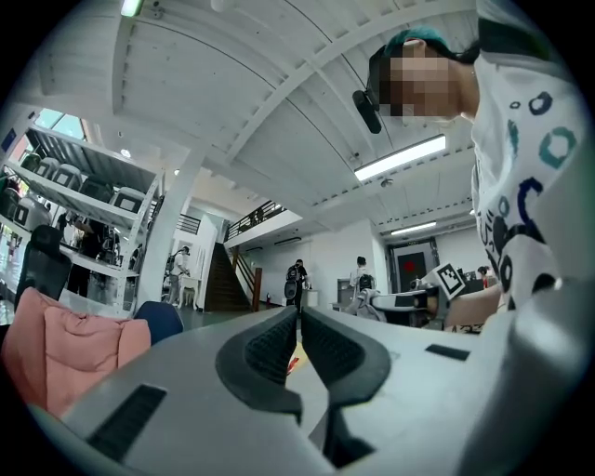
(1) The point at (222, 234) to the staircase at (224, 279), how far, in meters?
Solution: 4.267 m
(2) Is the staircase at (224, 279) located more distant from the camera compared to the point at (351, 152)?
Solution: Yep
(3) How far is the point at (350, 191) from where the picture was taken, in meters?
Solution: 2.602 m
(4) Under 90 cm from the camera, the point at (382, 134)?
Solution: Nope
